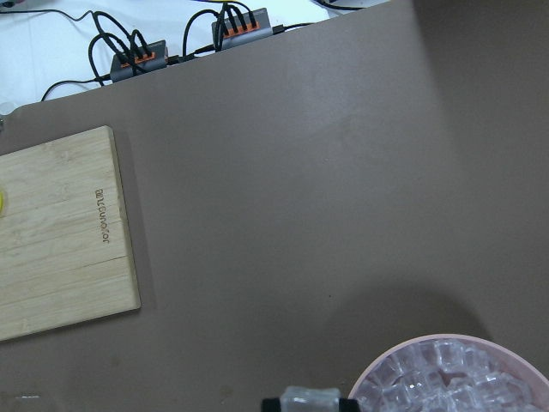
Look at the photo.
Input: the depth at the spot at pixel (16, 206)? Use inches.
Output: 20.4 in
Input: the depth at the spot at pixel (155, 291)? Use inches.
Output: 19.2 in
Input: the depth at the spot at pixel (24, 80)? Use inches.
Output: 27.4 in
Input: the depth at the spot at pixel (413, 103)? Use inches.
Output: 19.1 in
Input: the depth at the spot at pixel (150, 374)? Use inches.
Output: 18.6 in
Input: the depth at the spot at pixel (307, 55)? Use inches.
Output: 20.3 in
